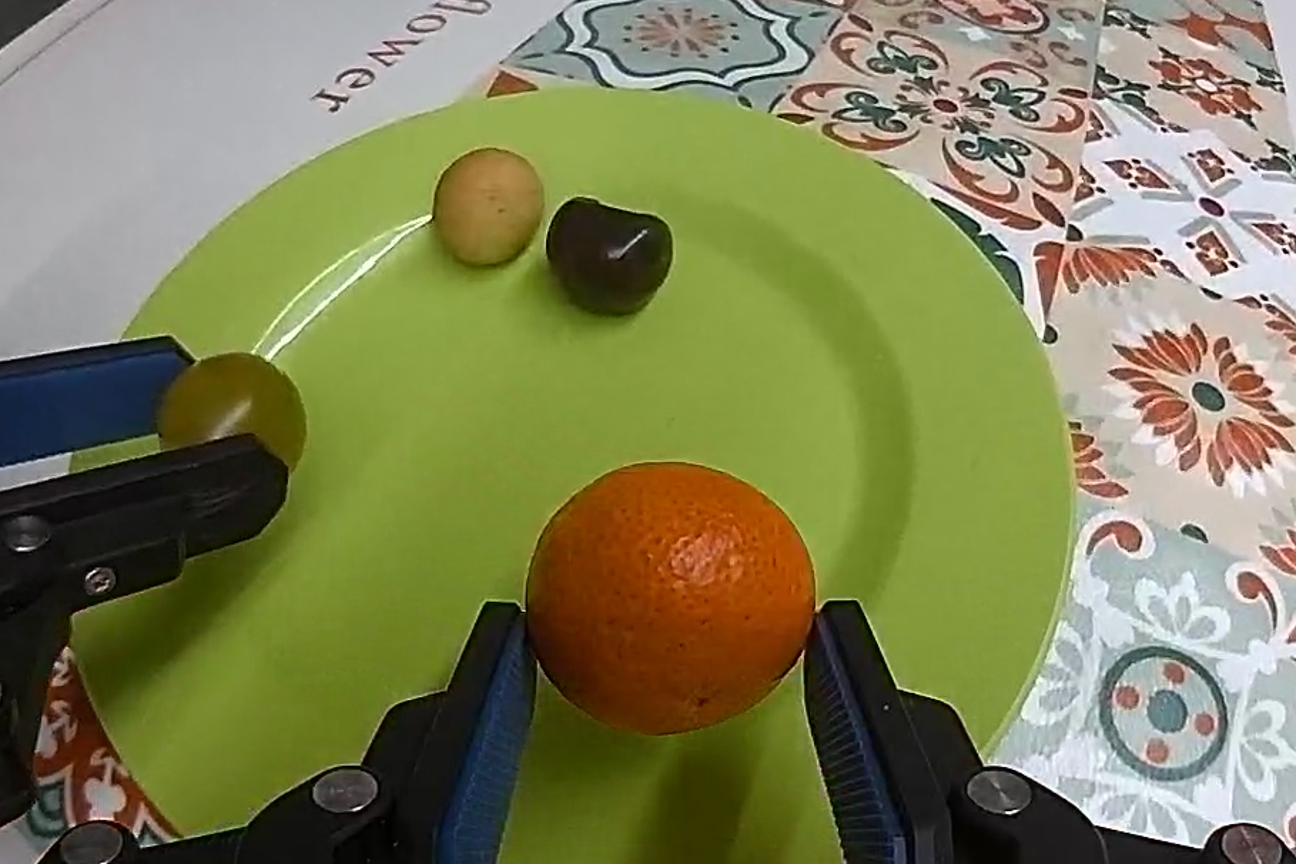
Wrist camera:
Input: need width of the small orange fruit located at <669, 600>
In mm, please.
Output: About 37 millimetres.
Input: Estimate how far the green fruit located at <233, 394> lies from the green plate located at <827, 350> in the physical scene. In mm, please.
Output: I'd say 128 millimetres.
